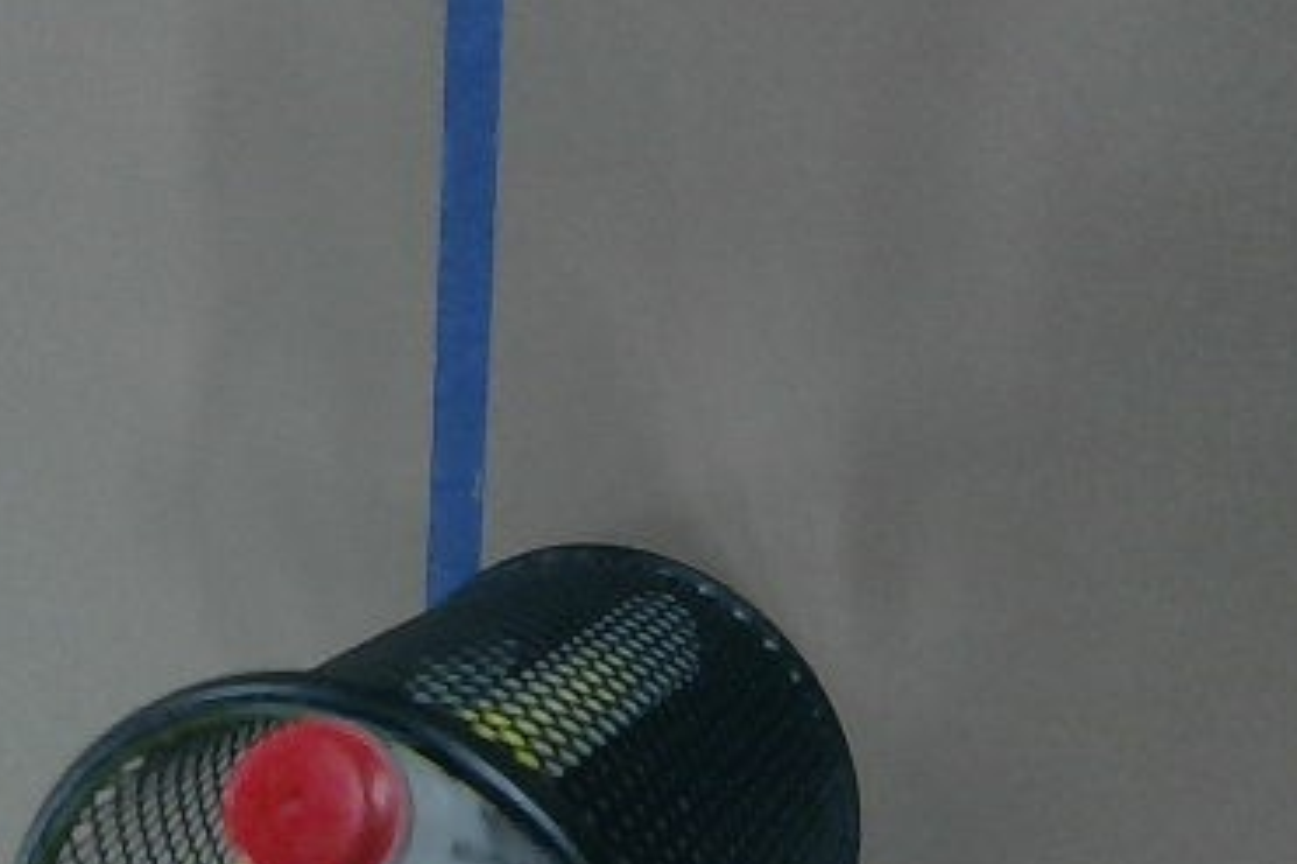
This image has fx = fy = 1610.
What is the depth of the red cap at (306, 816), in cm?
13.7
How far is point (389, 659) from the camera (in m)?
0.21
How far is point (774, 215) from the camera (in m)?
0.24
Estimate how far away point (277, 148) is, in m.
0.28
